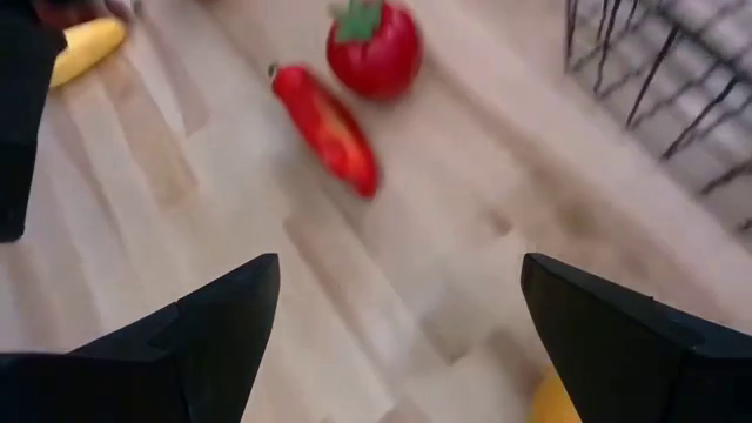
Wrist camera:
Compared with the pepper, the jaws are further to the right in the image.
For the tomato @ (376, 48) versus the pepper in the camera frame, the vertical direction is up.
